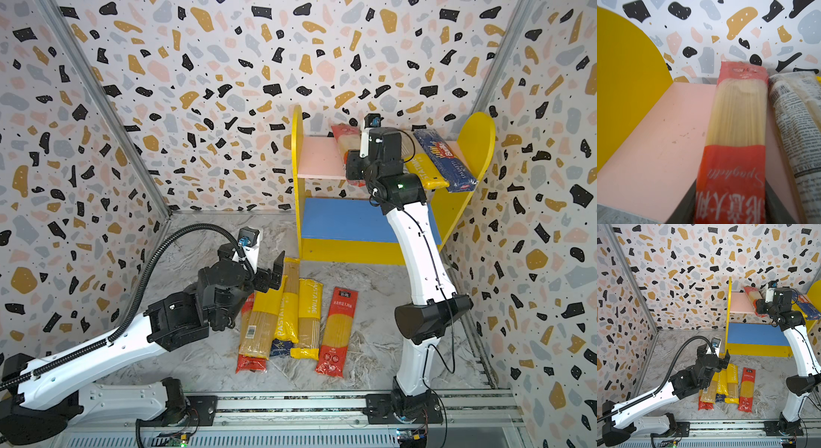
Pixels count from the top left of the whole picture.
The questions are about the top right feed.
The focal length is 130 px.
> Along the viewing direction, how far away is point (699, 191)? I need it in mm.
Approx. 72 mm.
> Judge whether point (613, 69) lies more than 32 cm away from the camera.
Nope.
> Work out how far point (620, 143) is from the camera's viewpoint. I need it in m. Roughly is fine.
Approx. 0.19 m.
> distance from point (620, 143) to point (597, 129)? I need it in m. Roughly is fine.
Approx. 0.03 m.
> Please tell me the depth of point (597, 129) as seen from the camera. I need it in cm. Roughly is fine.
Approx. 16 cm.
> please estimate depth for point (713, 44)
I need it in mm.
Approx. 308 mm.
